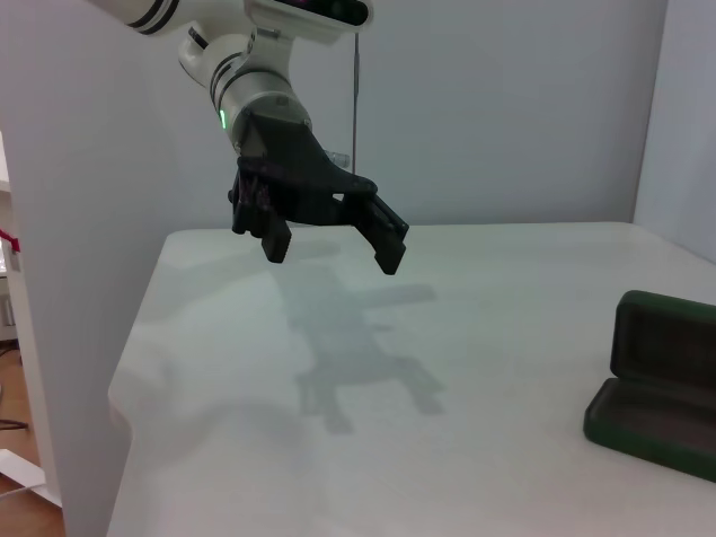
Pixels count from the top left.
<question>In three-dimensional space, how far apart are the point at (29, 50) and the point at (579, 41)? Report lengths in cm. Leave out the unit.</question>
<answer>62.1</answer>
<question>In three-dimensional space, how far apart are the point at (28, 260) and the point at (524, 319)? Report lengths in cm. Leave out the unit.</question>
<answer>56.5</answer>
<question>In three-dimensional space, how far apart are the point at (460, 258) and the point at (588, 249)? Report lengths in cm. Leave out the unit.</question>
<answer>17.5</answer>
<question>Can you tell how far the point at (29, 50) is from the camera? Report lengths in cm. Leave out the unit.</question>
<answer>71.5</answer>
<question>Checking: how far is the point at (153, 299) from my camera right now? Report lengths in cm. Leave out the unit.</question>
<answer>61.2</answer>
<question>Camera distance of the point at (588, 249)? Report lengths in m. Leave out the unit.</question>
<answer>0.829</answer>
